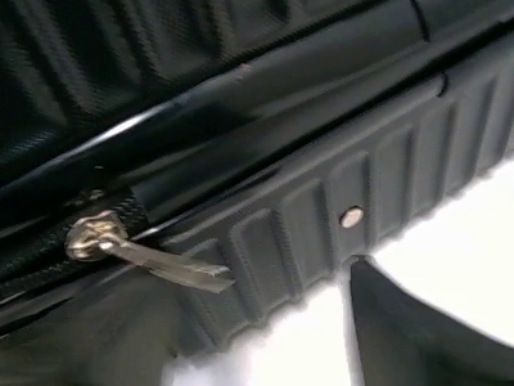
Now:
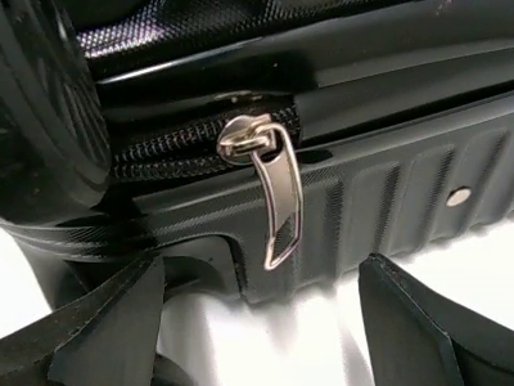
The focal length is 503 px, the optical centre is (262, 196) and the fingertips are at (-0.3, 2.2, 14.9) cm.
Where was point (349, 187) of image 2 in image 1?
[231, 243]
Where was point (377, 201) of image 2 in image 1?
[271, 242]
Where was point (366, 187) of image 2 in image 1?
[251, 236]
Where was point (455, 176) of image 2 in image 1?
[336, 204]
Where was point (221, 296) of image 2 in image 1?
[172, 361]
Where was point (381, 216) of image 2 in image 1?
[283, 253]
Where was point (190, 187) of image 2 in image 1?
[67, 285]
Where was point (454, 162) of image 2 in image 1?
[328, 193]
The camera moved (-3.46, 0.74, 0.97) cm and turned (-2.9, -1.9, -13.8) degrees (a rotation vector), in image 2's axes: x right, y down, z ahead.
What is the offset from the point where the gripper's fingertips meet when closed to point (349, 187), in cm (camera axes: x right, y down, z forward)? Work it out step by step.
Same point in image 1: (231, 243)
Lens distortion: small
With the camera's turn undone = (231, 243) rotated by (2.9, 1.9, 13.8) degrees = (240, 211)
Shift in x = 240 - 349 = -109 px
Pixels from centre = 240 - 262 = -22 px
Depth = (focal length × move right - pixels from centre × move ahead) / shift = (503 × (-3.46) - (-22) × 0.97) / (-109) = (-1740.38 - (-21.34)) / (-109) = -1719.04 / (-109) = 15.8 cm
Right of the camera = (x - centre x) × depth / focal length = (349 - 262) × 15.8 / 503 = 2.7 cm
Down from the camera = (y - centre y) × depth / focal length = (187 - 196) × 15.8 / 503 = -0.3 cm
Offset = (right, down, depth) - fingertips = (2.7, -0.3, 15.8) - (-0.3, 2.2, 14.9) = (3.0, -2.5, 0.9) cm
Is that point where the fingertips would close? no
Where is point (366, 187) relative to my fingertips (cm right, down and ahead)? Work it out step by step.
Same point in image 1: (251, 236)
Lens distortion: small
With the camera's turn undone = (251, 236) rotated by (2.9, 1.9, 13.8) degrees = (261, 209)
Shift in x = 261 - 366 = -105 px
Pixels from centre = 261 - 262 = -1 px
Depth = (focal length × move right - pixels from centre × move ahead) / shift = (503 × (-3.46) - (-1) × 0.97) / (-105) = (-1740.38 - (-0.97)) / (-105) = -1739.41 / (-105) = 16.6 cm
Right of the camera = (x - centre x) × depth / focal length = (366 - 262) × 16.6 / 503 = 3.4 cm
Down from the camera = (y - centre y) × depth / focal length = (187 - 196) × 16.6 / 503 = -0.3 cm
Offset = (right, down, depth) - fingertips = (3.4, -0.3, 16.6) - (-0.3, 2.2, 14.9) = (3.7, -2.5, 1.7) cm
Is that point where the fingertips would close? no
